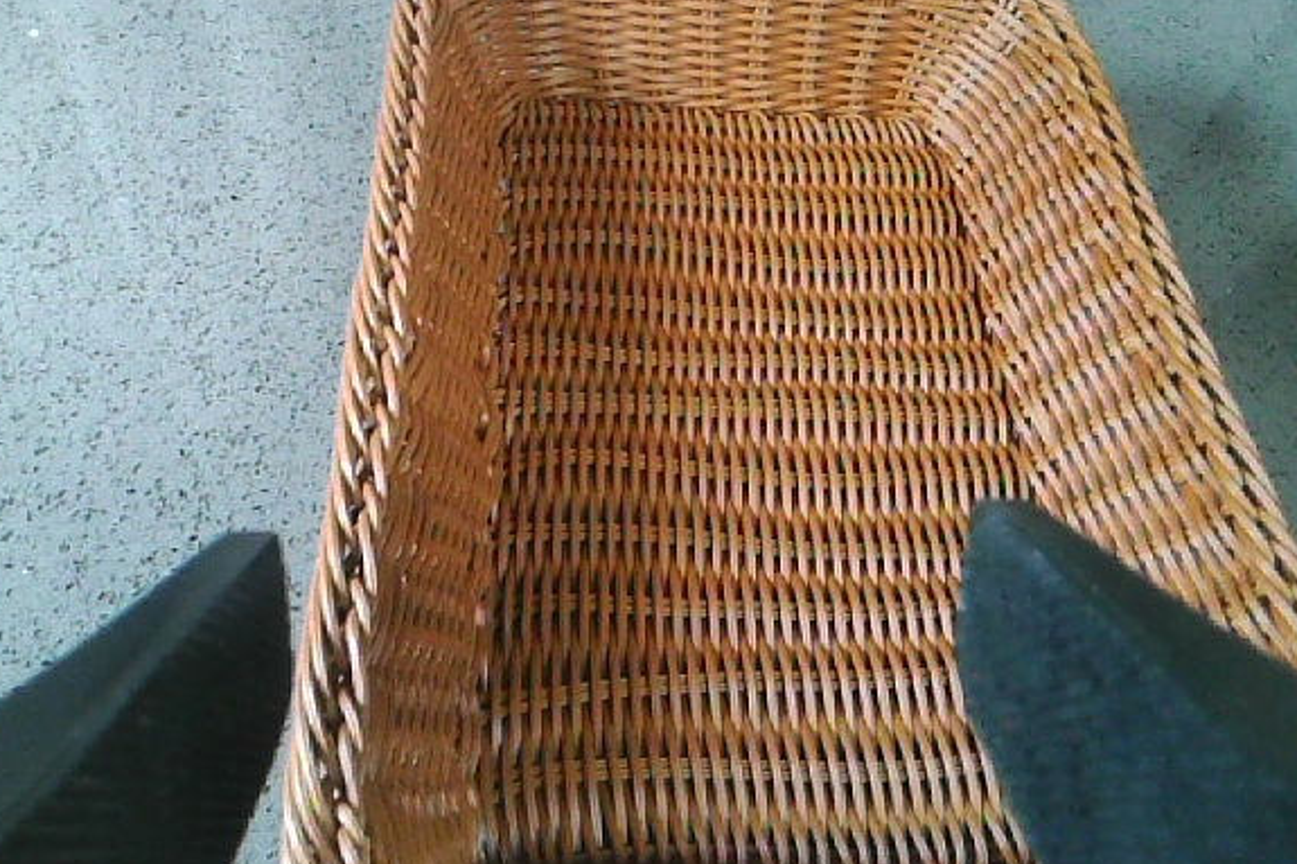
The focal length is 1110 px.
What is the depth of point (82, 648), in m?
0.09
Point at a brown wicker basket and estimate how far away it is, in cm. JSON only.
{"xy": [770, 262], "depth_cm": 38.9}
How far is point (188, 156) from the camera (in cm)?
40.5
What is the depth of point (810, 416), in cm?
35.4
